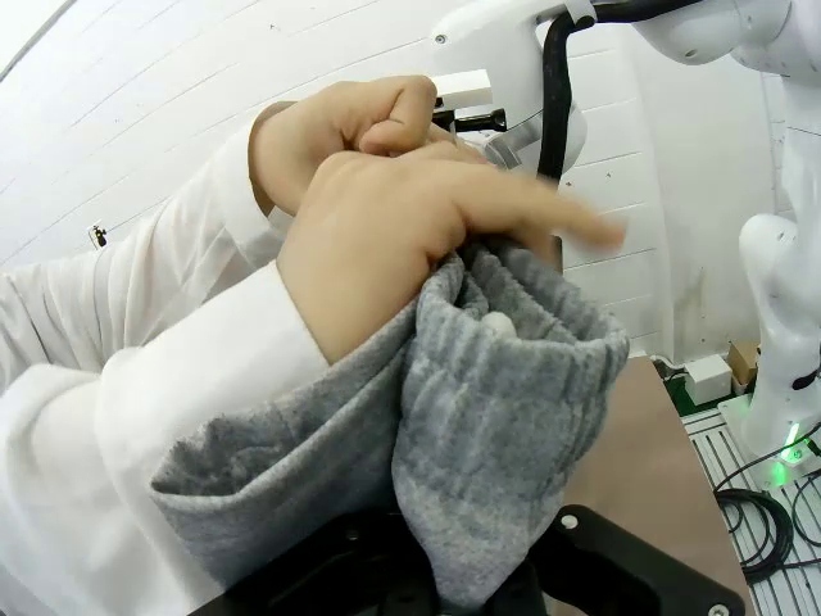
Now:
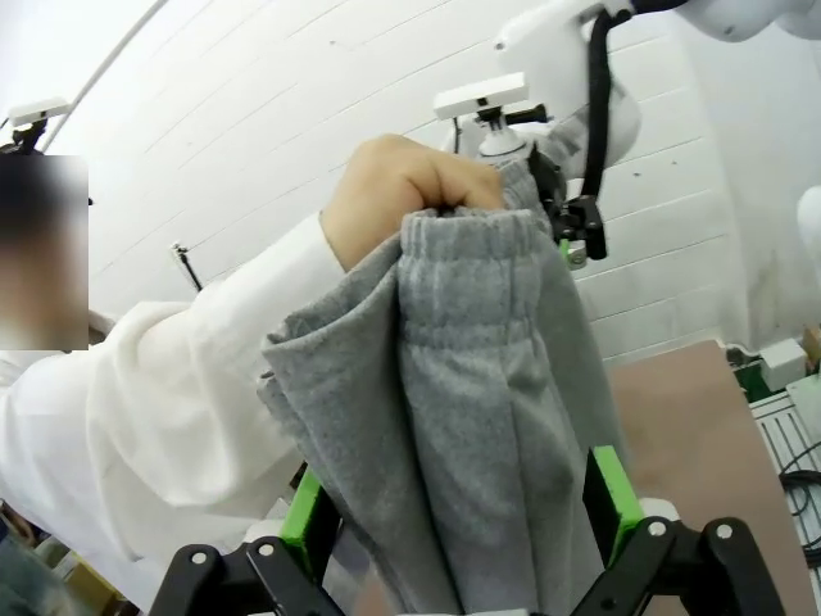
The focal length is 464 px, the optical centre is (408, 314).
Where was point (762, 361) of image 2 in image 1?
[687, 374]
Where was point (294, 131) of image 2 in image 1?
[225, 115]
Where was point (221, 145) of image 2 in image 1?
[149, 124]
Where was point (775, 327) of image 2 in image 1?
[700, 342]
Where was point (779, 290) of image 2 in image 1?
[705, 306]
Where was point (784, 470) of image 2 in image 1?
[716, 488]
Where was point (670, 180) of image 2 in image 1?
[603, 191]
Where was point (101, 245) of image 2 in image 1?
[22, 222]
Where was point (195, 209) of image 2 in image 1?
[117, 190]
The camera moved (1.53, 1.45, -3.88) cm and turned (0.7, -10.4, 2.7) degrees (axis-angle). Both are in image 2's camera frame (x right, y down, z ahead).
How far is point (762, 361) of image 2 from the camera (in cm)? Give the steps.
Same point in image 1: (687, 374)
Lens distortion: too large to triangulate
Depth ≈ 130.2 cm
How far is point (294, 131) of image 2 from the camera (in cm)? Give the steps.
Same point in image 1: (225, 115)
Lens distortion: too large to triangulate
Depth ≈ 176.2 cm
